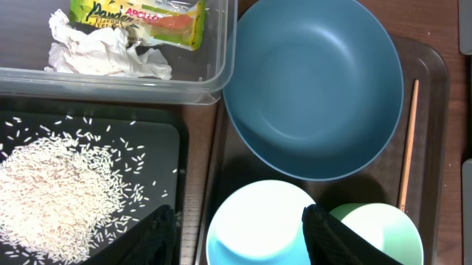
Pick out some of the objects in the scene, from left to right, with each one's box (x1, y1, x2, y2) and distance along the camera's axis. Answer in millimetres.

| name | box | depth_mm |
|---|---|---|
| clear plastic container | [0, 0, 237, 104] | 266 |
| black tray | [0, 98, 189, 265] | 259 |
| white rice pile | [0, 136, 125, 264] | 235 |
| crumpled white tissue | [45, 10, 172, 80] | 214 |
| yellow green snack packet | [69, 0, 205, 50] | 244 |
| brown tray | [195, 36, 449, 265] | 272 |
| light blue cup | [206, 180, 315, 265] | 273 |
| blue bowl | [223, 0, 403, 180] | 295 |
| green cup | [330, 203, 423, 265] | 289 |
| wooden chopstick | [398, 80, 419, 212] | 313 |

